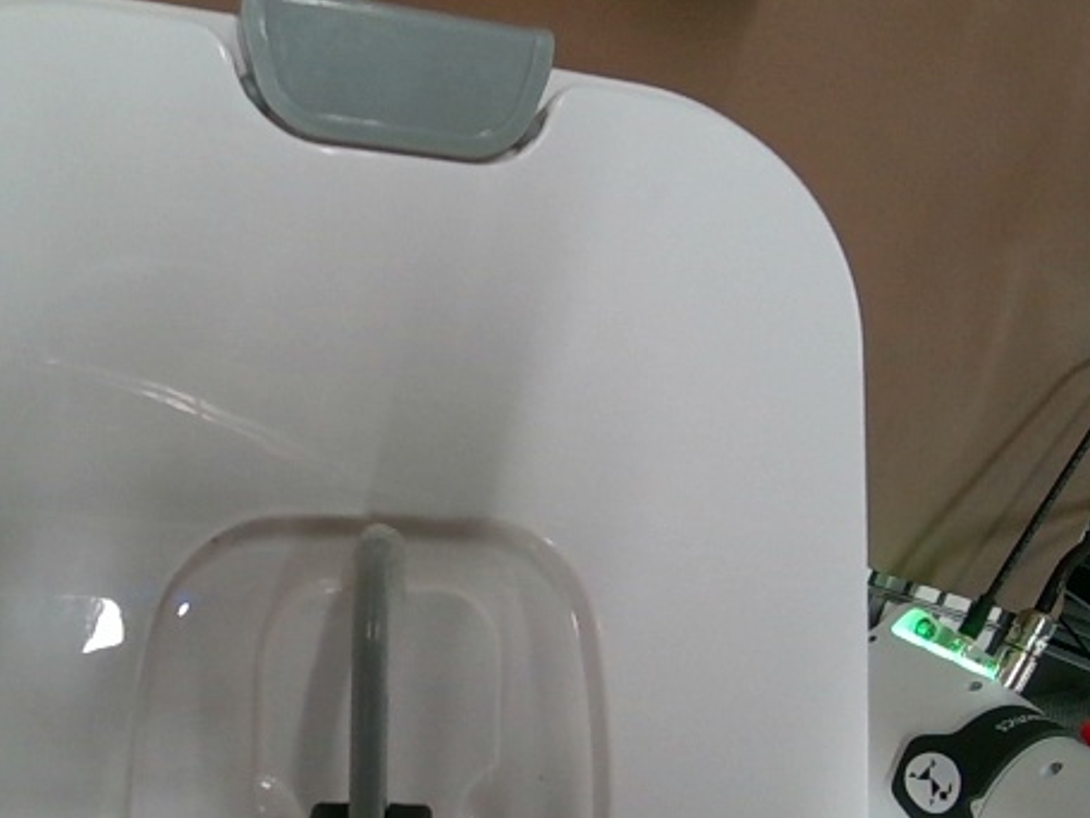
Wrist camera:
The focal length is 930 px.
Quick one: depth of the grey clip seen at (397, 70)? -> Approx. 16.8 centimeters
